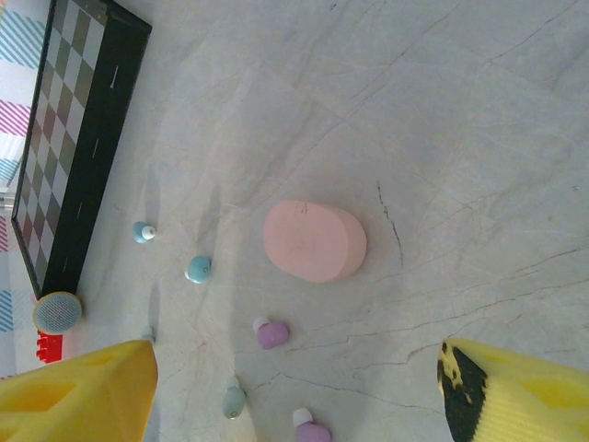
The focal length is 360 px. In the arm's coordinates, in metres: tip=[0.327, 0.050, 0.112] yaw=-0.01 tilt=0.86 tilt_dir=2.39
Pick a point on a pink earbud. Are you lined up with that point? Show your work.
Pink earbud: at (272, 333)
Spot straight below the gripper: (435, 308)
Gap right in the image ≈ -0.097 m
Gap up in the image ≈ -0.023 m
Image right, in the arm's axes = (cos(yaw), sin(yaw)) = (cos(-0.01), sin(-0.01)) = (1.000, -0.010)
Image up, in the arm's axes = (-sin(yaw), cos(yaw)) = (0.010, 1.000)
Move = gap right × image right + gap up × image up = -0.097 × (1.000, -0.010) + (-0.023) × (0.010, 1.000) = (-0.097, -0.022) m
New position = tip + move = (0.327, 0.050) + (-0.097, -0.022) = (0.230, 0.028) m
Length of the move = √((-0.097)² + (-0.022)²) = 0.099 m
Lined up (within 0.02 m)? 0.099 ≥ 0.02, so no
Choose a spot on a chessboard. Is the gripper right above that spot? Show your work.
Chessboard: at (95, 39)
Spot straight below the gripper: (435, 308)
Gap right in the image ≈ -0.294 m
Gap up in the image ≈ 0.232 m
Image right, in the arm's axes = (cos(yaw), sin(yaw)) = (cos(-0.01), sin(-0.01)) = (1.000, -0.010)
Image up, in the arm's axes = (-sin(yaw), cos(yaw)) = (0.010, 1.000)
Move = gap right × image right + gap up × image up = -0.294 × (1.000, -0.010) + 0.232 × (0.010, 1.000) = (-0.292, 0.235) m
New position = tip + move = (0.327, 0.050) + (-0.292, 0.235) = (0.035, 0.285) m
Length of the move = √((-0.292)² + 0.235²) = 0.375 m
Lined up (within 0.02 m)? 0.375 ≥ 0.02, so no
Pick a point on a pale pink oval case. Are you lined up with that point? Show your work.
Pale pink oval case: at (316, 241)
Spot straight below the gripper: (435, 308)
Gap right in the image ≈ -0.050 m
Gap up in the image ≈ 0.032 m
Image right, in the arm's axes = (cos(yaw), sin(yaw)) = (cos(-0.01), sin(-0.01)) = (1.000, -0.010)
Image up, in the arm's axes = (-sin(yaw), cos(yaw)) = (0.010, 1.000)
Move = gap right × image right + gap up × image up = -0.050 × (1.000, -0.010) + 0.032 × (0.010, 1.000) = (-0.050, 0.033) m
New position = tip + move = (0.327, 0.050) + (-0.050, 0.033) = (0.277, 0.083) m
Length of the move = √((-0.050)² + 0.033²) = 0.060 m
Lined up (within 0.02 m)? 0.060 ≥ 0.02, so no
